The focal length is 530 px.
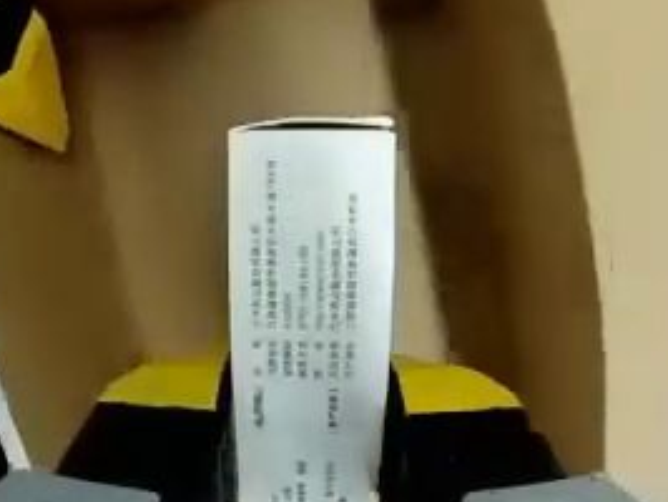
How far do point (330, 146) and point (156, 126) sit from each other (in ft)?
0.44

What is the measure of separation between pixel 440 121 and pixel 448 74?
19 mm

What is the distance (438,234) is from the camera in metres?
0.20

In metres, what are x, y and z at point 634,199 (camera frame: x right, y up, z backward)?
(0.075, 0.009, -0.117)

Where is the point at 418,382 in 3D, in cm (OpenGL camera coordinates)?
(1.7, -2.6, -10.2)

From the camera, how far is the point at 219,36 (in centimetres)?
19.0

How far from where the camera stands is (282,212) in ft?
0.29

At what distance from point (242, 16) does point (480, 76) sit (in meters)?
0.09

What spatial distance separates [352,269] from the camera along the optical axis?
0.09 m

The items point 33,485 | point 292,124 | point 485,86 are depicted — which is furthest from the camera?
point 485,86

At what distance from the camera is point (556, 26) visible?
0.10 m

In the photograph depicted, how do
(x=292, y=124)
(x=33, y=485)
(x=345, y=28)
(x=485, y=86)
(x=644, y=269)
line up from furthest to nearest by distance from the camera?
(x=345, y=28), (x=485, y=86), (x=644, y=269), (x=292, y=124), (x=33, y=485)

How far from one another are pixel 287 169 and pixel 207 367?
46 mm

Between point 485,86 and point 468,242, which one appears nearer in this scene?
point 485,86

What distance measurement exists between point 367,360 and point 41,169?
131 millimetres

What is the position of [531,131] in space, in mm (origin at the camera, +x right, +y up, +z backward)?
(53, 29, -132)

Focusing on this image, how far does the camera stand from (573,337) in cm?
13.4

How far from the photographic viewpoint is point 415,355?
213 millimetres

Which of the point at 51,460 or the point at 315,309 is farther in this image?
the point at 51,460

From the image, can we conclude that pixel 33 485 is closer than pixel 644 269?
Yes

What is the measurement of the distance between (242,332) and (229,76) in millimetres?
132

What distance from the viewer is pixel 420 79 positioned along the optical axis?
19.3 cm

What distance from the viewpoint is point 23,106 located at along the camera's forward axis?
0.423 ft
